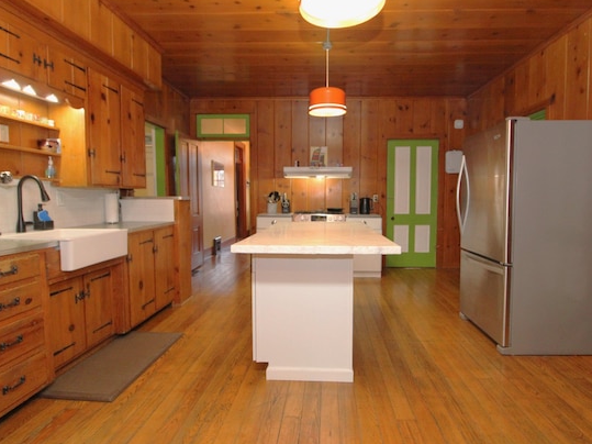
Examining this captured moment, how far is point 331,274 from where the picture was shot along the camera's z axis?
2.21 metres

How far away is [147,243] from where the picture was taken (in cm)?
329

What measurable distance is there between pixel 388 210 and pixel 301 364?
385 cm

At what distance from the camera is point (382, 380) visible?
2.23 m

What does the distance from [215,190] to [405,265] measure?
3.80 meters

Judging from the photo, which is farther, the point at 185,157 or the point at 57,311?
the point at 185,157

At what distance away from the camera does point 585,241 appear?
246cm

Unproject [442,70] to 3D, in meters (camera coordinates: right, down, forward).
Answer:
(1.81, -1.87, 4.39)

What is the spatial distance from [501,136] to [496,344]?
1555 millimetres

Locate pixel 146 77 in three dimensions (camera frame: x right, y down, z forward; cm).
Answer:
(-143, -139, 355)

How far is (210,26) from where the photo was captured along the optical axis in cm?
338

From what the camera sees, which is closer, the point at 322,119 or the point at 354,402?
the point at 354,402

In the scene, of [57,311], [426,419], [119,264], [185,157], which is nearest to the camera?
[426,419]

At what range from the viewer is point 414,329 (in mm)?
3092

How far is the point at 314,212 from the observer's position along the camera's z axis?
17.8 ft

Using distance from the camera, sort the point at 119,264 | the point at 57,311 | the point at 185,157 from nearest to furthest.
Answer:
1. the point at 57,311
2. the point at 119,264
3. the point at 185,157

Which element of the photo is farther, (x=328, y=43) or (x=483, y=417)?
(x=328, y=43)

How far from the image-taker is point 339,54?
3930 mm

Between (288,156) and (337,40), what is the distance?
2369 mm

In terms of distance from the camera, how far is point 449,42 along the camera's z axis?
3.57m

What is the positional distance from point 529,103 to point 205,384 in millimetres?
4158

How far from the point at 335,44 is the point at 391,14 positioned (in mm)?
733

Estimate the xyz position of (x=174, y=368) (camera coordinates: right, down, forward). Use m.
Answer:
(-0.81, 0.98, 2.45)
